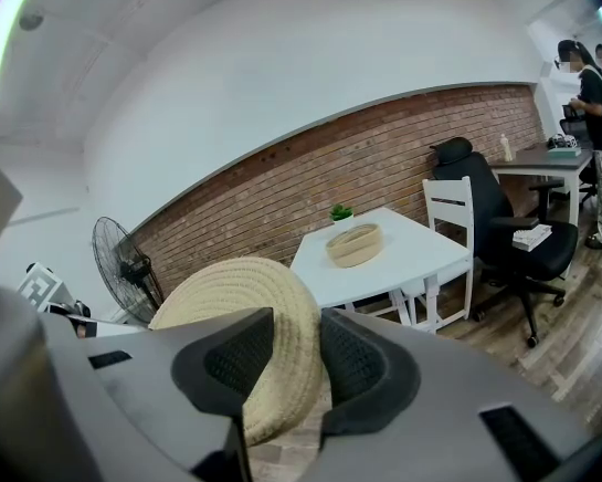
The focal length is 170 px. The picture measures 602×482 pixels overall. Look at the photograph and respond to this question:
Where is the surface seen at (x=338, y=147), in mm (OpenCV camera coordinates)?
(266, -647, 1047)

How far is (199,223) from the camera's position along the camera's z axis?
4.455ft

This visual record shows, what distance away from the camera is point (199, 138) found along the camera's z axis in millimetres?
986

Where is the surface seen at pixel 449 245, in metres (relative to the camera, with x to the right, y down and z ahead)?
(0.444, 0.022, 0.410)

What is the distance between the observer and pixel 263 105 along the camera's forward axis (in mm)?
884

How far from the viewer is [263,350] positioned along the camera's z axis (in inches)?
3.89

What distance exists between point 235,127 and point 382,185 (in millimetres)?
1105

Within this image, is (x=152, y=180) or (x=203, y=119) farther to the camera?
(x=152, y=180)

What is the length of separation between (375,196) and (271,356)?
1.216 meters

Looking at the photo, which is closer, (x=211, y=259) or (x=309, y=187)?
(x=309, y=187)

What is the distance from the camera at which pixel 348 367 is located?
0.079 metres

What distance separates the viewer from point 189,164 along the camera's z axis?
1.056 m

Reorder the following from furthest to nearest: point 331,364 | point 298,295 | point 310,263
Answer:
point 310,263 → point 298,295 → point 331,364

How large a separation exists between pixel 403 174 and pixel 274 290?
4.244 feet

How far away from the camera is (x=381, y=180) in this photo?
1077 mm

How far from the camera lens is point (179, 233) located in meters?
1.421

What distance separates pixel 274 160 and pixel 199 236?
96.2cm

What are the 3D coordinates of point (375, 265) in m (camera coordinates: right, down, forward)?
(0.240, 0.082, 0.517)

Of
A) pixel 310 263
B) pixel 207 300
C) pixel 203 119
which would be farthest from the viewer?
pixel 203 119

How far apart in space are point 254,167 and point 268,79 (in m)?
0.640

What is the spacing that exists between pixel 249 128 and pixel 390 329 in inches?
48.70

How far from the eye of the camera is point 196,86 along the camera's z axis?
843 millimetres

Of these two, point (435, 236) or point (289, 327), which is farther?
point (435, 236)
